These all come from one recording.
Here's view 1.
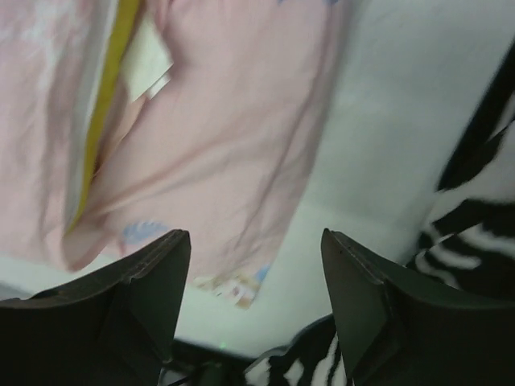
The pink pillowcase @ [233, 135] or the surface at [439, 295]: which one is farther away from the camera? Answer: the pink pillowcase @ [233, 135]
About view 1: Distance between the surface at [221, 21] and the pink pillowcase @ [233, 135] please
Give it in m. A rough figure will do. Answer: 0.09 m
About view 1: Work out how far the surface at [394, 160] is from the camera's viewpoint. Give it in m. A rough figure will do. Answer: 0.29 m
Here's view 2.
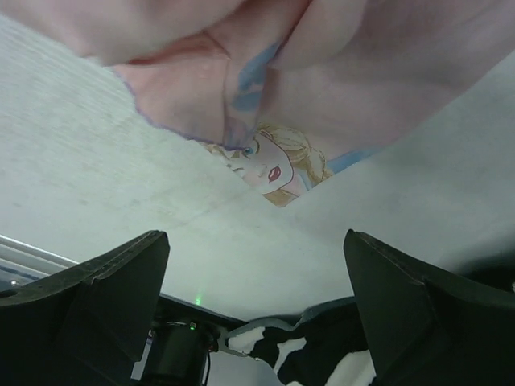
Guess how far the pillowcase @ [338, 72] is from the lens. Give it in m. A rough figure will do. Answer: 0.15 m
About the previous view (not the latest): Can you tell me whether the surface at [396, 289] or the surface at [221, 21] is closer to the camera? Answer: the surface at [396, 289]
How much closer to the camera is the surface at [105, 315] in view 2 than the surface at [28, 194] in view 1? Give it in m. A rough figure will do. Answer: 0.16 m
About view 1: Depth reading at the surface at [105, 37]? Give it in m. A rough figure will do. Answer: 0.22 m
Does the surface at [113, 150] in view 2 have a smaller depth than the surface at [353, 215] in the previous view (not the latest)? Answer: yes
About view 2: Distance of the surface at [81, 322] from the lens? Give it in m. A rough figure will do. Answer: 0.08 m
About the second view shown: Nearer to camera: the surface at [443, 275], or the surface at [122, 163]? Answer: the surface at [443, 275]
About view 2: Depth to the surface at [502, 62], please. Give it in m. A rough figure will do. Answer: 0.14 m
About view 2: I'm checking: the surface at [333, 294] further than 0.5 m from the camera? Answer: no
